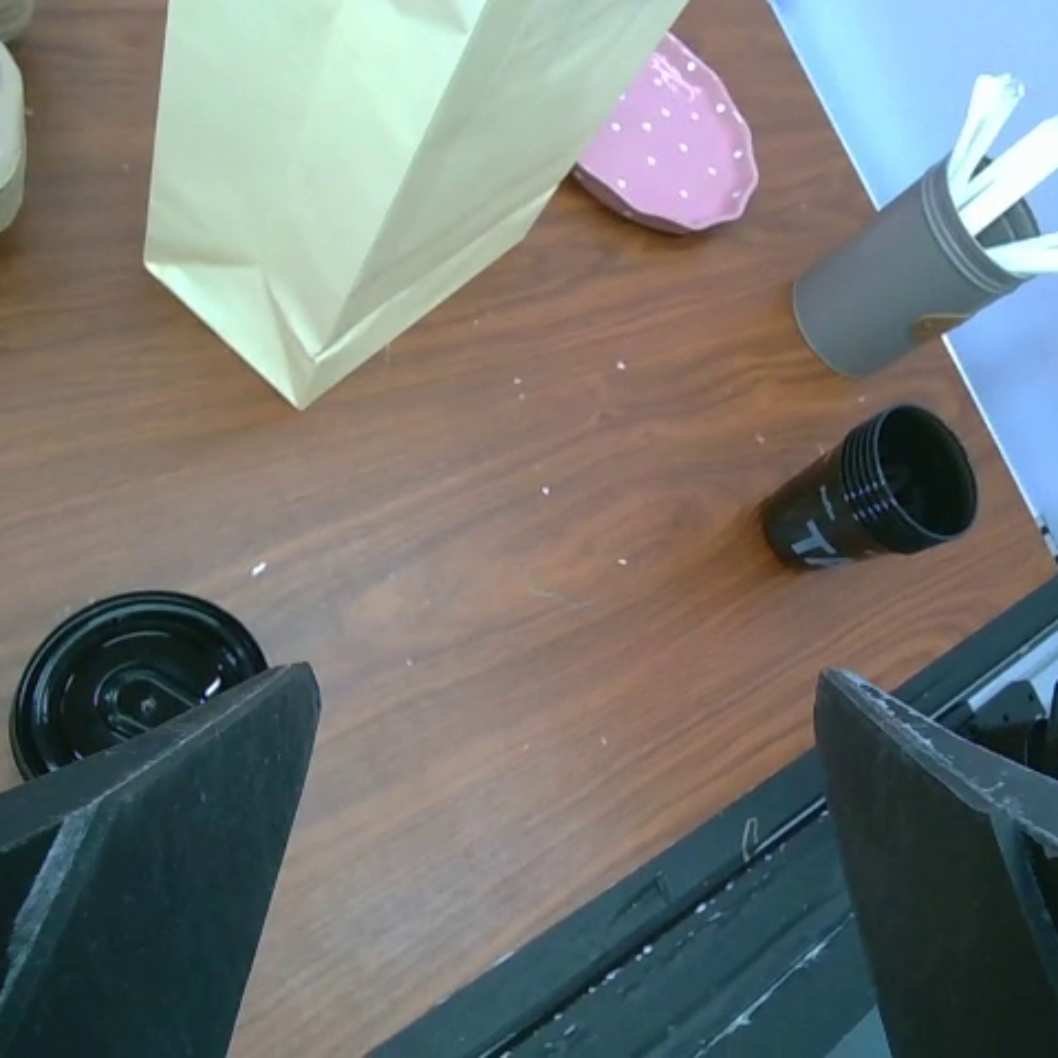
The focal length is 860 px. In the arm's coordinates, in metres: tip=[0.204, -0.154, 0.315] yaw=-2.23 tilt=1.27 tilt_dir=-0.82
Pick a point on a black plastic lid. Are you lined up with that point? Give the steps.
Black plastic lid: at (137, 660)
Where the gripper would land if it went straight down: (273, 803)
Offset right in the picture ~ -0.067 m
Offset up in the picture ~ 0.049 m
Picture right, in the arm's axes = (cos(yaw), sin(yaw)) = (cos(-2.23), sin(-2.23)) = (-0.612, -0.790)
Picture up, in the arm's axes = (-sin(yaw), cos(yaw)) = (0.790, -0.612)
Move = offset right * picture right + offset up * picture up = -0.067 * (-0.612, -0.790) + 0.049 * (0.790, -0.612) = (0.080, 0.023) m
New position = tip + move = (0.204, -0.154) + (0.080, 0.023) = (0.284, -0.131) m
Distance to move = sqrt(0.080**2 + 0.023**2) = 0.083 m
Lined up (within 0.02 m)? 0.083 >= 0.02, so no
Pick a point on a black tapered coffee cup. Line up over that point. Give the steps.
Black tapered coffee cup: at (882, 497)
Where the gripper would land if it went straight down: (273, 803)
Offset right in the picture ~ 0.306 m
Offset up in the picture ~ 0.181 m
Picture right, in the arm's axes = (cos(yaw), sin(yaw)) = (cos(-2.23), sin(-2.23)) = (-0.612, -0.790)
Picture up, in the arm's axes = (-sin(yaw), cos(yaw)) = (0.790, -0.612)
Move = offset right * picture right + offset up * picture up = 0.306 * (-0.612, -0.790) + 0.181 * (0.790, -0.612) = (-0.044, -0.353) m
New position = tip + move = (0.204, -0.154) + (-0.044, -0.353) = (0.160, -0.507) m
Distance to move = sqrt((-0.044)**2 + (-0.353)**2) = 0.356 m
Lined up to begin with (within 0.02 m)? 0.356 >= 0.02, so no
